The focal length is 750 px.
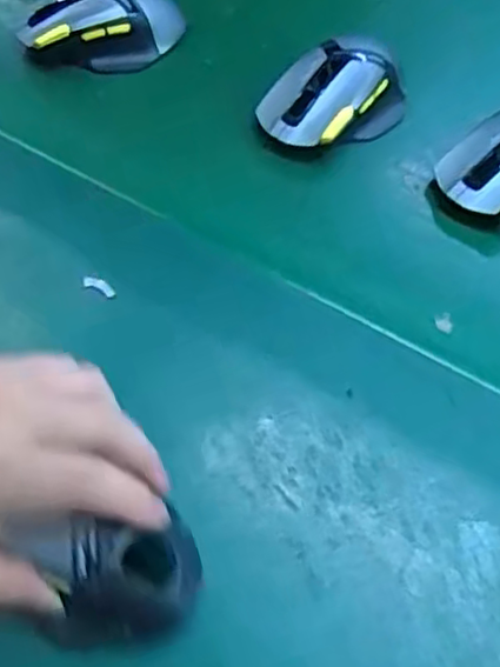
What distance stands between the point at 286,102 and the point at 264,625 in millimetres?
321

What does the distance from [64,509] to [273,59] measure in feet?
1.322

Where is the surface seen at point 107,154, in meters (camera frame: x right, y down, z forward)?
(-0.103, -0.127, 0.526)

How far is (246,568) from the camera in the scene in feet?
1.222

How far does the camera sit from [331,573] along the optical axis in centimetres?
37.0

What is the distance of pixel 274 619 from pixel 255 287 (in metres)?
0.209

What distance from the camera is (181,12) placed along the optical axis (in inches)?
22.12

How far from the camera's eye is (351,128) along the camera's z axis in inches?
19.81

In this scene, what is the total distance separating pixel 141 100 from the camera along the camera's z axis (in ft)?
1.742

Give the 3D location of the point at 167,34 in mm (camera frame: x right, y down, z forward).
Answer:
(-62, -217, 543)

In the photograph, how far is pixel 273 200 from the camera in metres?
0.504

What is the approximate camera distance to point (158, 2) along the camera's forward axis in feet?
1.783

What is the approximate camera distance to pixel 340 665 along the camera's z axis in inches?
14.18

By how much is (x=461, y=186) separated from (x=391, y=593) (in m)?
0.247

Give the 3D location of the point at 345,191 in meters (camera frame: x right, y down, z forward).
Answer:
(0.059, -0.093, 0.501)

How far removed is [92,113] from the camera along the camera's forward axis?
53.0cm
